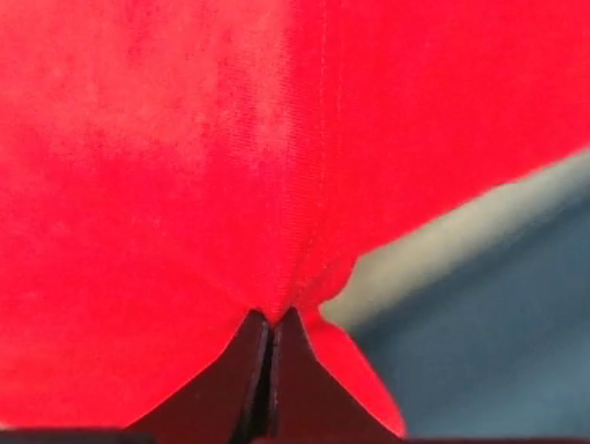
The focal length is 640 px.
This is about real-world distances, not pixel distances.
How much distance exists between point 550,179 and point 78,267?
5.47 inches

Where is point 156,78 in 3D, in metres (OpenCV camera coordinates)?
(-0.038, -0.039, 0.177)

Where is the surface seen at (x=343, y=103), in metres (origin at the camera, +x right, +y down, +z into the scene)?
(0.014, -0.033, 0.179)

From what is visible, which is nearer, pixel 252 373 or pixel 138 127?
pixel 252 373

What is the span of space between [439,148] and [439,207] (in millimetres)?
17

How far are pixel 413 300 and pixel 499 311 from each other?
0.03m

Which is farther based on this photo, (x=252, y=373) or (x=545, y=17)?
(x=545, y=17)

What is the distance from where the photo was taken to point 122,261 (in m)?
0.19

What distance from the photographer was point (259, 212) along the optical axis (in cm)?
17.9

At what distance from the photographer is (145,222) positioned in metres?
0.18

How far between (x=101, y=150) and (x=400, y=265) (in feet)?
0.30

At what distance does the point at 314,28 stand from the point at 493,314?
0.10 metres

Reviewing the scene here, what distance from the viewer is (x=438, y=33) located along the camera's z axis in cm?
17.8

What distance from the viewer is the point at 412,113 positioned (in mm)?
181

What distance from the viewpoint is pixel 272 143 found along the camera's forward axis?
0.576 ft

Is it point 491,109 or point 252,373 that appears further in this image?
point 491,109

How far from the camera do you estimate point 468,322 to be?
7.46 inches

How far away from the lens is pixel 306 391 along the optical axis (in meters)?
0.10

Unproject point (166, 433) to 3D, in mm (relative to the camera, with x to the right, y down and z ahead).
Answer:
(-16, 26, 78)

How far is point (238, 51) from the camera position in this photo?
0.17 metres

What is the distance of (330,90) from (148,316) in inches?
3.34
